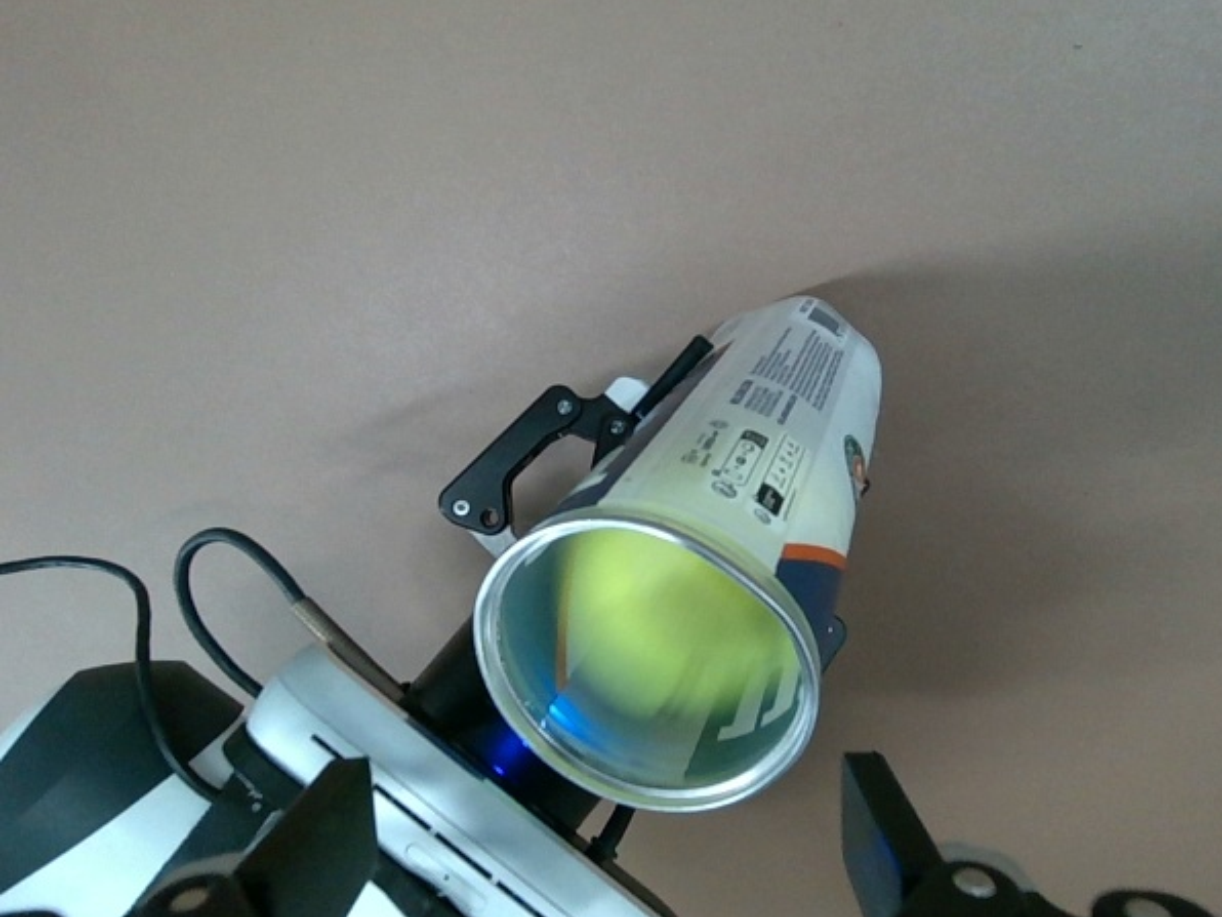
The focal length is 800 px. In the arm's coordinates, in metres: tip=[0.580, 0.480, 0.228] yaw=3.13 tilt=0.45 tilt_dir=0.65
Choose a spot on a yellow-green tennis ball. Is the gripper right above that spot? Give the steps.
Yellow-green tennis ball: at (663, 639)
Spot straight below the gripper: (672, 662)
Error right in the picture ~ -0.003 m
Error up in the picture ~ 0.005 m
Picture right, in the arm's axes = (cos(yaw), sin(yaw)) = (cos(3.13), sin(3.13)) = (-1.000, 0.012)
Picture up, in the arm's axes = (-sin(yaw), cos(yaw)) = (-0.012, -1.000)
Move = error right * picture right + error up * picture up = -0.003 * (-1.000, 0.012) + 0.005 * (-0.012, -1.000) = (0.003, -0.005) m
Target = tip + move = (0.580, 0.480) + (0.003, -0.005) = (0.583, 0.475) m
Length of the move = sqrt(0.003**2 + (-0.005)**2) = 0.006 m
Lined up (within 0.02 m)? 0.006 < 0.02, so yes
